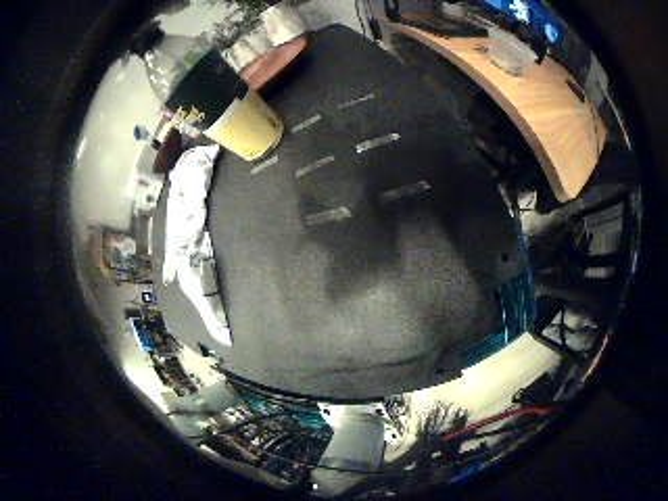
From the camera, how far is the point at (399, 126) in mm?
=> 158 mm
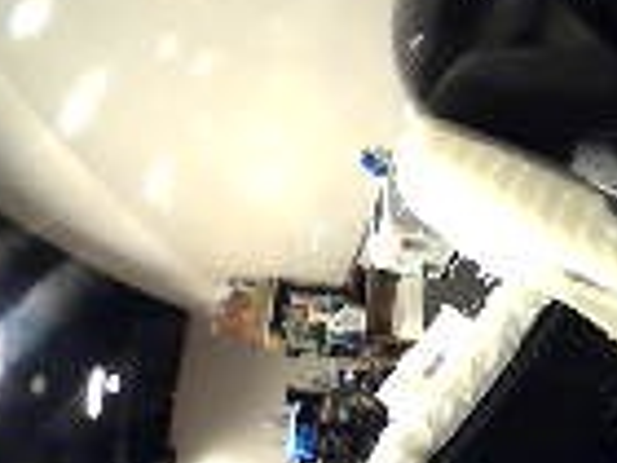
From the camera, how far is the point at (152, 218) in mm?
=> 1689 mm
